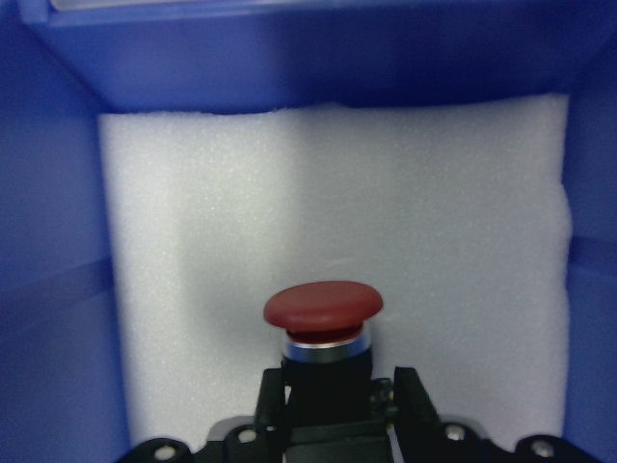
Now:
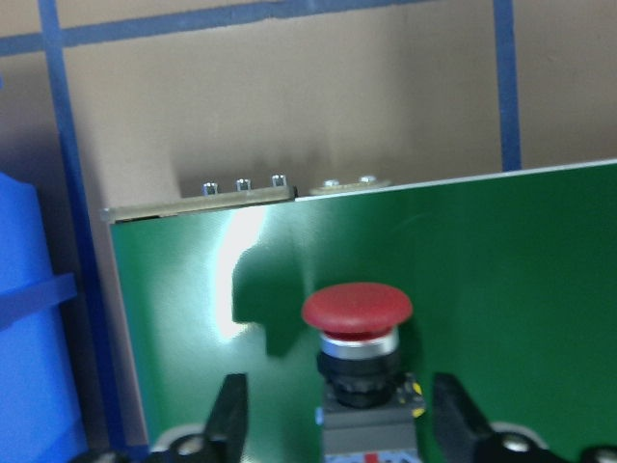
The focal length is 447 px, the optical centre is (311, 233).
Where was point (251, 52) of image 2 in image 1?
out of view
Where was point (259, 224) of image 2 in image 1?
out of view
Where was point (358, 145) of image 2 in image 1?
out of view
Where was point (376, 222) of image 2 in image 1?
out of view
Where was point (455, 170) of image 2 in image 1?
out of view
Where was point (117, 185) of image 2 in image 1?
out of view
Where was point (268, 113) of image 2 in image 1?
out of view
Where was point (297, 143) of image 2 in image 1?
out of view
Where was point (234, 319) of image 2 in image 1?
out of view
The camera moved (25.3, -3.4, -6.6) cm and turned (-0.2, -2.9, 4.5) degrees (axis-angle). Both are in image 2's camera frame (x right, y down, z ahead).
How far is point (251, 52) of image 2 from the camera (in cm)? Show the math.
Same point in image 1: out of view, so can't triangulate
Depth ≈ 23.8 cm
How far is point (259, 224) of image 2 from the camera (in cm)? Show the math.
Same point in image 1: out of view, so can't triangulate
Depth ≈ 18.1 cm
